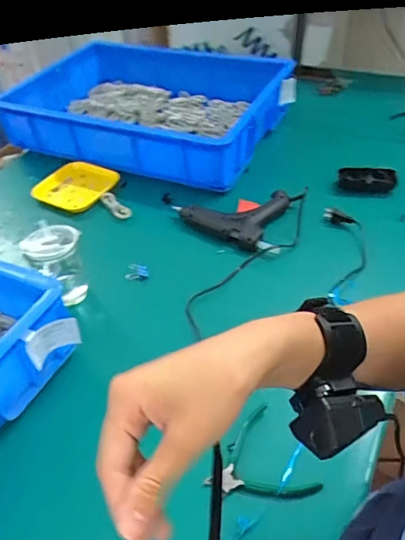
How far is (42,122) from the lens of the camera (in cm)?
92.8

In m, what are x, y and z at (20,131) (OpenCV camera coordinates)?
(-0.395, -0.301, 0.981)

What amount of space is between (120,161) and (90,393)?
45.9cm

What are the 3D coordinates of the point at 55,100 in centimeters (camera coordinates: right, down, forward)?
(-32.5, -37.4, 99.6)

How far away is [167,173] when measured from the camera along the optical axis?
0.81m

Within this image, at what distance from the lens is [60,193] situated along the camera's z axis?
2.823ft

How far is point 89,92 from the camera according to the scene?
3.513ft

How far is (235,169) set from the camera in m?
0.81

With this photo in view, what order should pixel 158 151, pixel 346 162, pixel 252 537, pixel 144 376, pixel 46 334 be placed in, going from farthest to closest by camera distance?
pixel 346 162 → pixel 158 151 → pixel 46 334 → pixel 252 537 → pixel 144 376

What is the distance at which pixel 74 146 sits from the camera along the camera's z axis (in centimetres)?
92.8

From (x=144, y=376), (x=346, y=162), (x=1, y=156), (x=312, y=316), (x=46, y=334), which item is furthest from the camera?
(x=1, y=156)

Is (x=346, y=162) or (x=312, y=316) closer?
(x=312, y=316)

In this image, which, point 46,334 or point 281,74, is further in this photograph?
point 281,74

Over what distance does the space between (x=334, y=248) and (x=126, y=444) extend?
541 millimetres

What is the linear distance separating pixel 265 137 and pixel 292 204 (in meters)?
0.16

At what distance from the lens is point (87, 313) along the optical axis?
686mm

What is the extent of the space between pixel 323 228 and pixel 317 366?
463mm

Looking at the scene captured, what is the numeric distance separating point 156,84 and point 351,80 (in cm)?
45.8

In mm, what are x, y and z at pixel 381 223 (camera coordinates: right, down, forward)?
(281, -73, 715)

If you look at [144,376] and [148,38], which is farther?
[148,38]

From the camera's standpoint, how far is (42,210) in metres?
0.84

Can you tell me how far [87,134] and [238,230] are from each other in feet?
1.25

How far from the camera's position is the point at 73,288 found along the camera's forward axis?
27.10 inches
